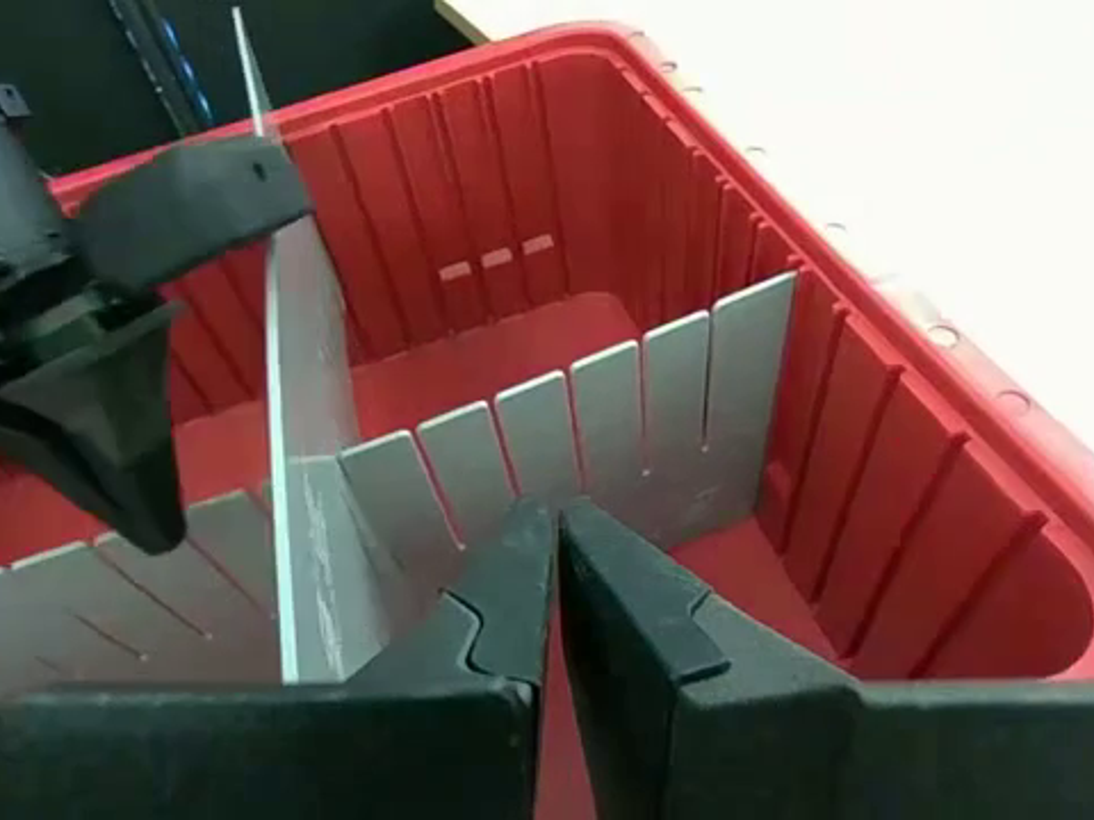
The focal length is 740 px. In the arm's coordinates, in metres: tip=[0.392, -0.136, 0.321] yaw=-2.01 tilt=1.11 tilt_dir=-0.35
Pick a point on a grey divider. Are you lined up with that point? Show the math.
Grey divider: at (461, 440)
Spot straight below the gripper: below the image
Error right in the image ≈ -0.043 m
Error up in the image ≈ 0.128 m
Image right, in the arm's axes = (cos(yaw), sin(yaw)) = (cos(-2.01), sin(-2.01)) = (-0.425, -0.905)
Image up, in the arm's axes = (-sin(yaw), cos(yaw)) = (0.905, -0.425)
Move = error right × image right + error up × image up = -0.043 × (-0.425, -0.905) + 0.128 × (0.905, -0.425) = (0.134, -0.015) m
Goal = tip + move = (0.392, -0.136) + (0.134, -0.015) = (0.526, -0.151) m
Length of the move = √(0.134² + (-0.015)²) = 0.135 m
Lined up (within 0.02 m)? 0.135 ≥ 0.02, so no
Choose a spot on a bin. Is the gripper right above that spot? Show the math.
Bin: at (548, 215)
Spot straight below the gripper: below the image
Error right in the image ≈ -0.005 m
Error up in the image ≈ 0.384 m
Image right, in the arm's axes = (cos(yaw), sin(yaw)) = (cos(-2.01), sin(-2.01)) = (-0.425, -0.905)
Image up, in the arm's axes = (-sin(yaw), cos(yaw)) = (0.905, -0.425)
Move = error right × image right + error up × image up = -0.005 × (-0.425, -0.905) + 0.384 × (0.905, -0.425) = (0.350, -0.159) m
Goal = tip + move = (0.392, -0.136) + (0.350, -0.159) = (0.742, -0.295) m
Length of the move = √(0.350² + (-0.159)²) = 0.384 m
Lined up (within 0.02 m)? 0.384 ≥ 0.02, so no
